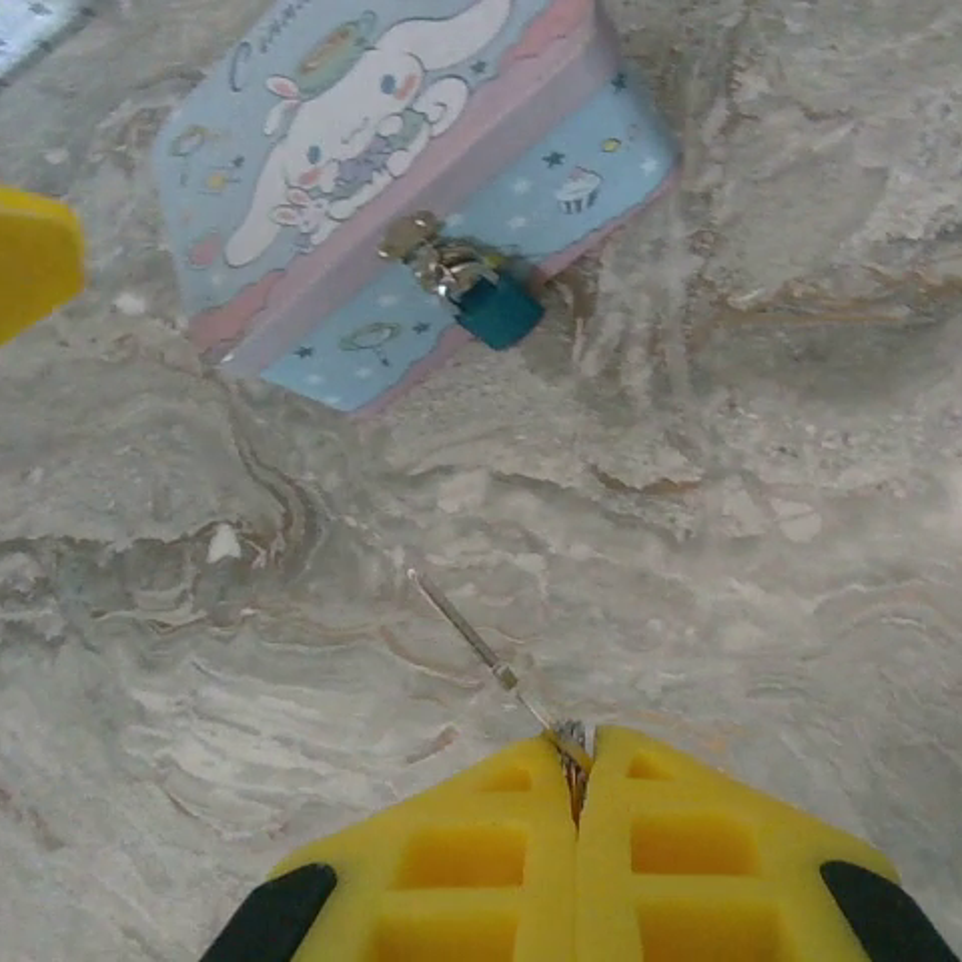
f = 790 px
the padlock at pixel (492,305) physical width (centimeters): 2.1
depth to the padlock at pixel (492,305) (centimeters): 27.9
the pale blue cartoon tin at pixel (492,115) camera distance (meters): 0.226
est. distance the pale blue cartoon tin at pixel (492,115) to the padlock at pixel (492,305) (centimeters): 6.8
